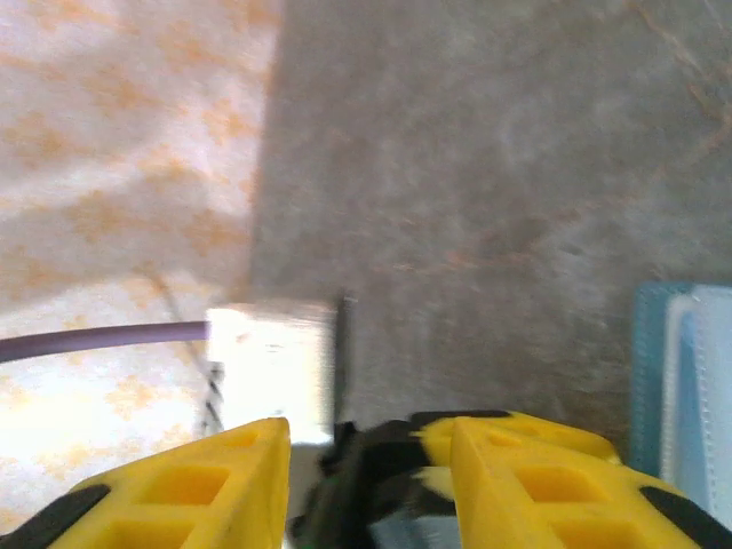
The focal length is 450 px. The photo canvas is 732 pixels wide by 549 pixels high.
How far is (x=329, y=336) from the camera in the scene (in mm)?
122

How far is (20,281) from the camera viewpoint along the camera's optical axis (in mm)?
471

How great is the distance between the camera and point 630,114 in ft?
0.52

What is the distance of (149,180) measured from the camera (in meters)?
0.52

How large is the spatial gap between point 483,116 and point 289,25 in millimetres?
346

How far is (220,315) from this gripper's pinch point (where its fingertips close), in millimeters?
65

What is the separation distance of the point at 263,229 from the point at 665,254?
39.9cm

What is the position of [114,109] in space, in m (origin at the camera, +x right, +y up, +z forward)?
(-0.285, 0.180, 0.494)

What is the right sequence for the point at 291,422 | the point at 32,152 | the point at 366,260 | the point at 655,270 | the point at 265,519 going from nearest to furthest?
the point at 265,519, the point at 291,422, the point at 655,270, the point at 366,260, the point at 32,152

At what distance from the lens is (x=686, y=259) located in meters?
0.14

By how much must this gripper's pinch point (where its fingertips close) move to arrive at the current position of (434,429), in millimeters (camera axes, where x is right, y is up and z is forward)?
(23, -23, 71)

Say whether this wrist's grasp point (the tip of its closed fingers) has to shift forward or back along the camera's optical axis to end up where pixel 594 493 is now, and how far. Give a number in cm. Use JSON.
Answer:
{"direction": "back", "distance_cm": 2.9}

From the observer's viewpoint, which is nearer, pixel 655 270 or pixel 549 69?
pixel 655 270

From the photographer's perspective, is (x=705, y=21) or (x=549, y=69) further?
(x=549, y=69)

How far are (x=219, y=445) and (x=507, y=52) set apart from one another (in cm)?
21.1

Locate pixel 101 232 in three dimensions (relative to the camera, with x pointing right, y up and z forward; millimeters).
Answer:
(-306, 43, 504)

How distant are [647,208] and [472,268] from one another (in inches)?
3.24

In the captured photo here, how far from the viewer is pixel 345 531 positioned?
0.12m

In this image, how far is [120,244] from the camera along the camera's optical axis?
51.6 cm

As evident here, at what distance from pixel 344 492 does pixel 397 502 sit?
17 millimetres

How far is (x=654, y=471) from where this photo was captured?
0.443ft

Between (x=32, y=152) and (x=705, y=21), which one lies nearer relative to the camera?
(x=705, y=21)

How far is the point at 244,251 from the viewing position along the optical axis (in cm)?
59.5

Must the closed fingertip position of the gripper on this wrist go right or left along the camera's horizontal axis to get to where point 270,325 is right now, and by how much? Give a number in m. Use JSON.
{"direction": "left", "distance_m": 0.028}

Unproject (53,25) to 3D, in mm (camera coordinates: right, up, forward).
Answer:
(-326, 252, 456)

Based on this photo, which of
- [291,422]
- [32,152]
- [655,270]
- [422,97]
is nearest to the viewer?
[291,422]

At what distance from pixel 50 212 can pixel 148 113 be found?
0.15 metres
